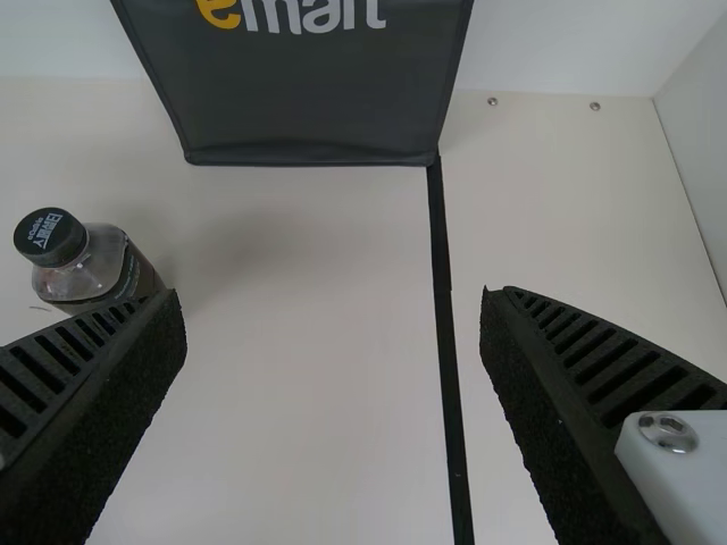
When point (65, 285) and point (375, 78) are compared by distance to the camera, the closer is point (65, 285).
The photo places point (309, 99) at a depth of 17 inches.
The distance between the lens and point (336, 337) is 17 inches.
